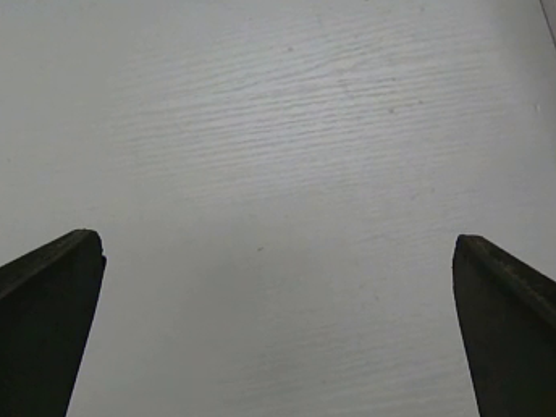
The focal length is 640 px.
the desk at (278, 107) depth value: 39.0 cm
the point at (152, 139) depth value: 39.0 cm
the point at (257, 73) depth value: 39.2 cm
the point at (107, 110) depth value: 39.2 cm
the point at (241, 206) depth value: 38.7 cm
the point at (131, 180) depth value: 38.9 cm
